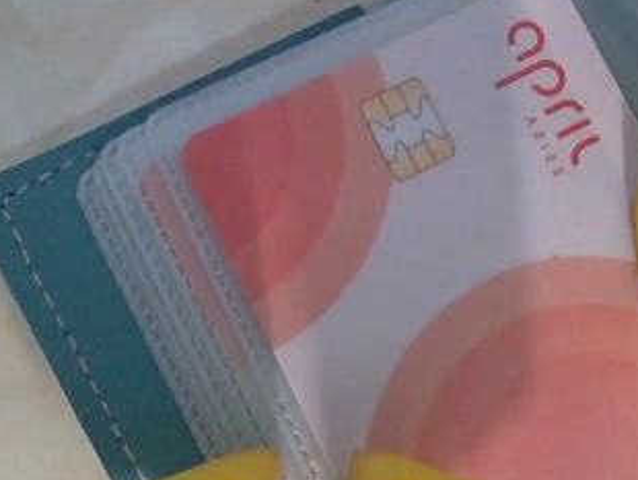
A string stretched from the slate-blue card holder at (54, 256) to the red-and-white credit card at (488, 334) would measure 2 in.
The z-distance from the camera to the slate-blue card holder at (54, 256) is 4 in.
From the lens, the red-and-white credit card at (488, 334) is about 4 in away.
The distance separating the spot at pixel (392, 431) and the spot at pixel (7, 27) is roughly 3 in.
The estimated distance from the spot at pixel (252, 188) to the spot at pixel (608, 322) is 2 in.
Between the spot at pixel (404, 7) and the spot at pixel (632, 413), the distance is 2 in.
